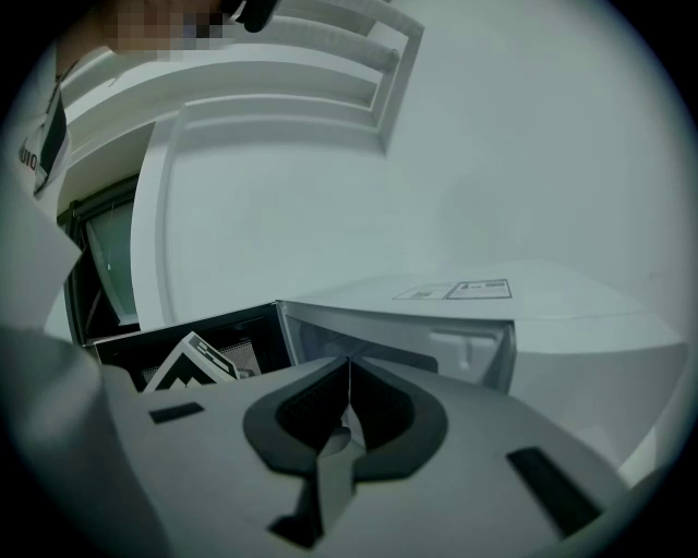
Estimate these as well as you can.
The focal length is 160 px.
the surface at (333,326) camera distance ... 0.172 m.
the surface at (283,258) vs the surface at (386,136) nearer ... The surface at (283,258).
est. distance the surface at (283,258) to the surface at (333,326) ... 0.422 m.
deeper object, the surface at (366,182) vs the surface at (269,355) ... The surface at (366,182).
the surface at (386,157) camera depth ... 0.748 m.
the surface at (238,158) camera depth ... 0.463 m.
